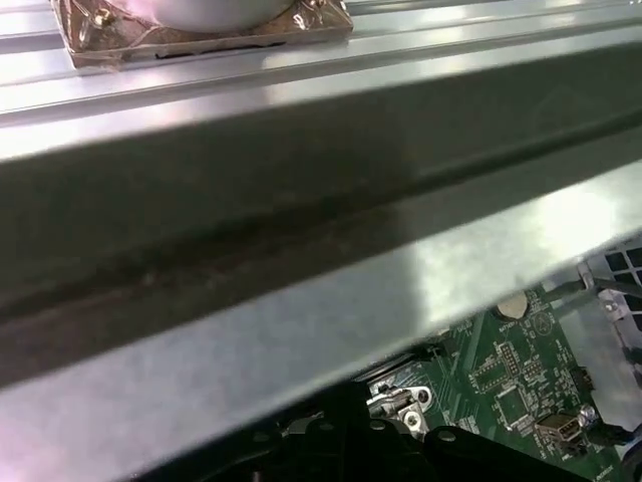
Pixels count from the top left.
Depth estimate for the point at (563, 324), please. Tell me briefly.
The depth is 24.0 cm.

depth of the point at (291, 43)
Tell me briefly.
It's roughly 23.3 cm from the lens.

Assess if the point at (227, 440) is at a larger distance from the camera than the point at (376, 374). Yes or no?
No.

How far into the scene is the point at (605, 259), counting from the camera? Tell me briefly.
Estimated at 25.2 cm.

